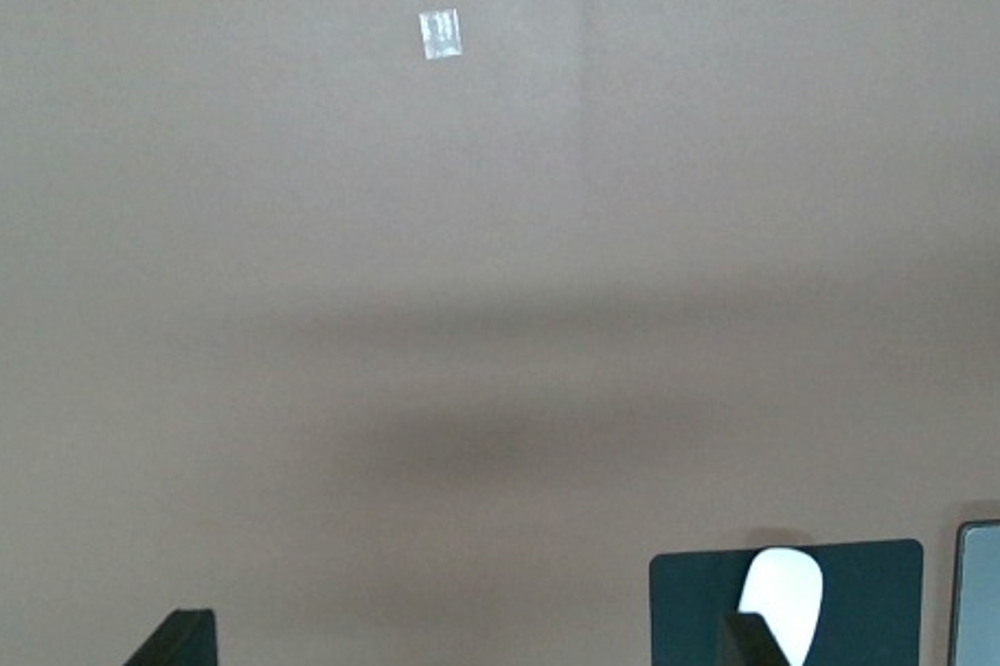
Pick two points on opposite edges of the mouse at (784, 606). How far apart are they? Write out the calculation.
Physical size: about 6.0 cm
Edge pixels: (743, 596), (819, 615)
Size in the image = sqrt((819 - 743)^2 + (615 - 596)^2) = 78 px
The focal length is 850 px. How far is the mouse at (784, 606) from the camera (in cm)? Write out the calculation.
Distance from the camera = focal length * physical size / size in the image = 850 * 6.0 / 78 = 65.4 cm
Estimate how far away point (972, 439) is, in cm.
61.7
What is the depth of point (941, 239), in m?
0.59
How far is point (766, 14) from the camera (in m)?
0.56
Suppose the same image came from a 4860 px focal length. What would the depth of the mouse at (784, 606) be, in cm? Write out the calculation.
Distance from the camera = focal length * physical size / size in the image = 4860 * 6.0 / 78 = 373.8 cm
